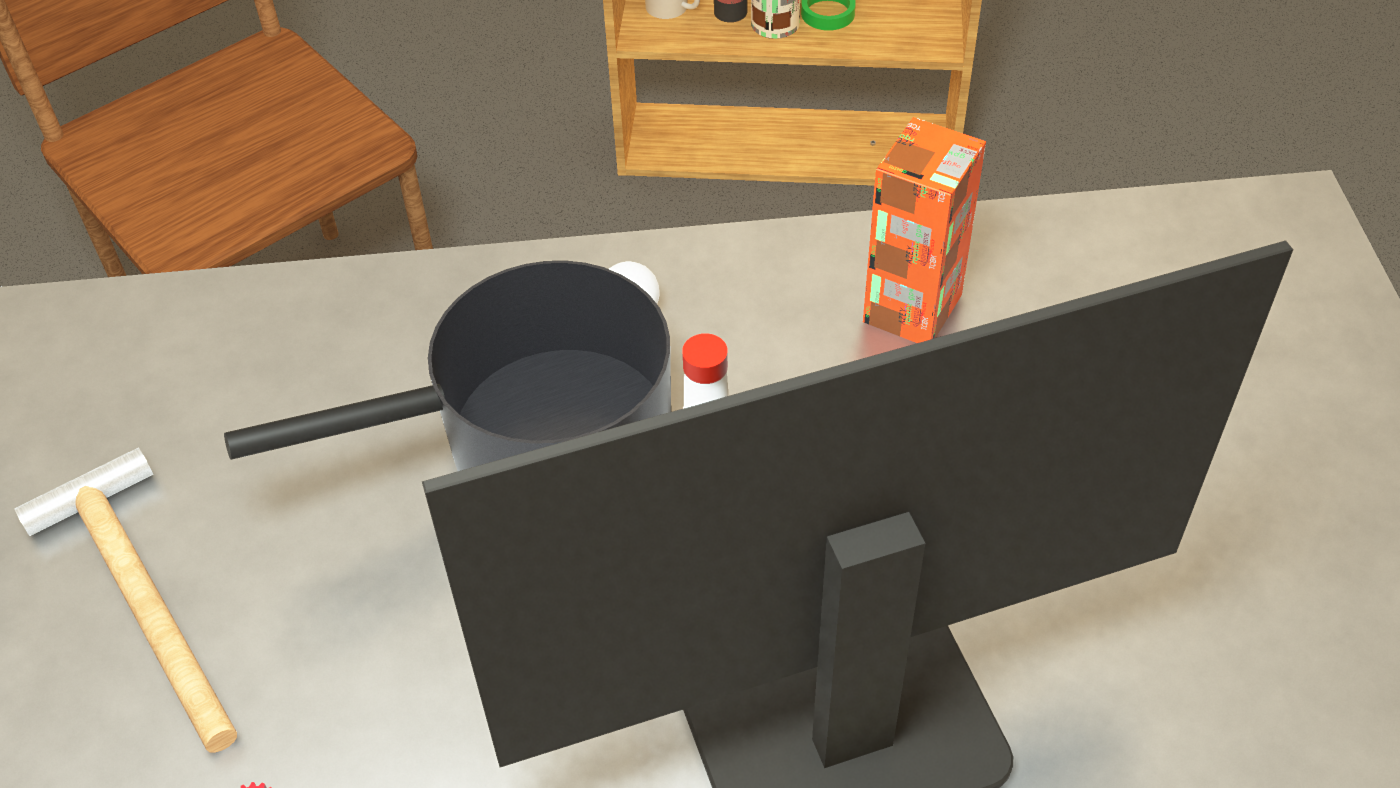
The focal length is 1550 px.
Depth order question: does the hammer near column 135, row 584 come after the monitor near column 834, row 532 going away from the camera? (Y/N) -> Y
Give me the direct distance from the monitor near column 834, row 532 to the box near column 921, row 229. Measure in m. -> 0.44
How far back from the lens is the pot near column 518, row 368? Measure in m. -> 1.41
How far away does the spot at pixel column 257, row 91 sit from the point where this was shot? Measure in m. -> 2.41
